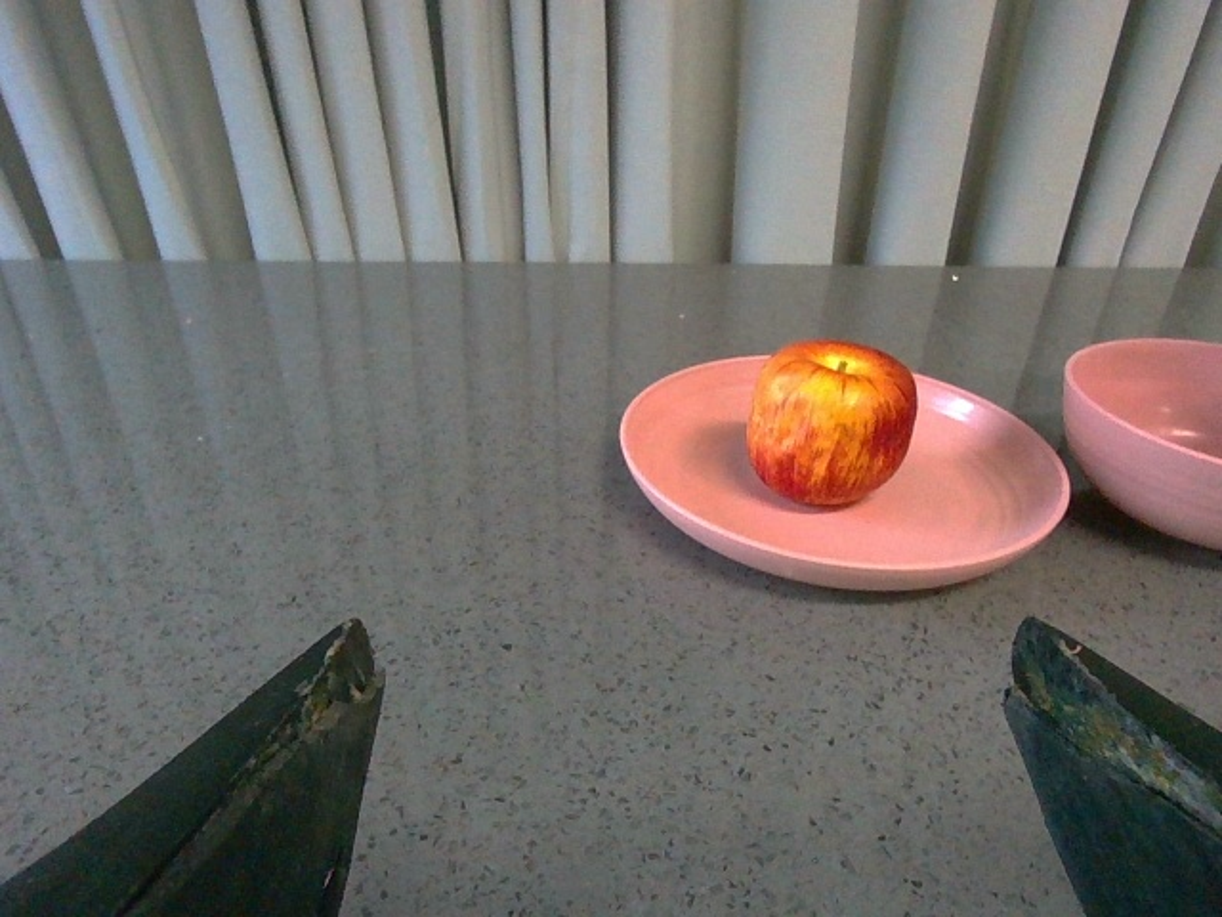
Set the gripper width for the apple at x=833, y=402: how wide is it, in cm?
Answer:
Approx. 7 cm
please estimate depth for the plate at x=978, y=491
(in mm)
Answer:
Approx. 346 mm
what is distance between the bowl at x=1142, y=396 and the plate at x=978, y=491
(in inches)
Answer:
Approx. 5 in
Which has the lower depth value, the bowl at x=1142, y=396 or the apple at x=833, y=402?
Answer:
The apple
